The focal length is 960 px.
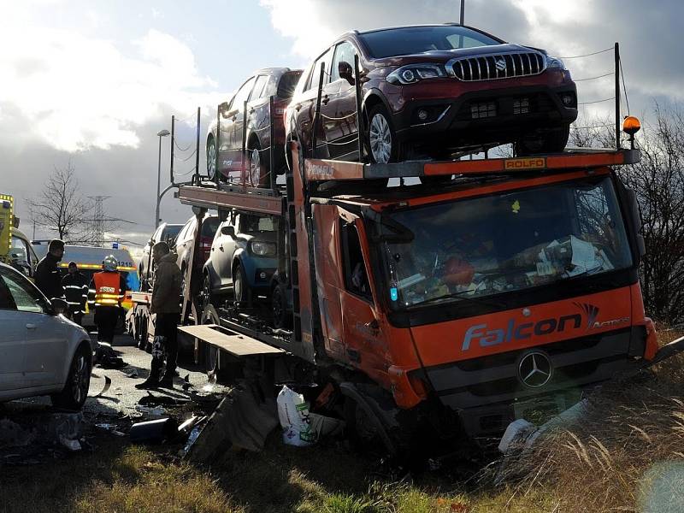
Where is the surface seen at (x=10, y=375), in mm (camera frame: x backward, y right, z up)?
(-8711, -3012, -1084)

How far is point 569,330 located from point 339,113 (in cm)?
315

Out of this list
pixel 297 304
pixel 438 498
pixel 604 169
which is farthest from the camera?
pixel 297 304

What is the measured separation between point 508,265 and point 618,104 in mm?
1946

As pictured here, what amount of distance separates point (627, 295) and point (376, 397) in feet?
6.96

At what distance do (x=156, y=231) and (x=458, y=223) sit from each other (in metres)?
13.2

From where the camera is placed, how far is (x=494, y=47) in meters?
8.04

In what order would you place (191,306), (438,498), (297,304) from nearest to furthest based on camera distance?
(438,498) < (297,304) < (191,306)

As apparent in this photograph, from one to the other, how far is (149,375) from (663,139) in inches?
549

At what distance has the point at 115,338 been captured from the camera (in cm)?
2103

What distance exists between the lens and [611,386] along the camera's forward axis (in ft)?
23.1

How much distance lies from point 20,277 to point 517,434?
18.0 ft

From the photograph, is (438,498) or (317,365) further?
(317,365)

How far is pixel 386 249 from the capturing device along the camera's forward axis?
7.23m

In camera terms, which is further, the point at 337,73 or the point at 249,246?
the point at 249,246

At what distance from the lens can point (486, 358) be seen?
23.3ft

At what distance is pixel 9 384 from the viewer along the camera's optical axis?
8711mm

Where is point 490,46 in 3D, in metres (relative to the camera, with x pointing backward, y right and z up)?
(-8.06, 1.25, 1.77)

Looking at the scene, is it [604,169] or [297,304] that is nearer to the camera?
[604,169]

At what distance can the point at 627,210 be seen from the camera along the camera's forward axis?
25.0 feet

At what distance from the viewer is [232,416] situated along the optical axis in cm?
820

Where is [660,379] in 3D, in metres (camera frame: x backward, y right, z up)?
(-7.47, 2.48, -0.96)

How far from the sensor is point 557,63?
8.07 m
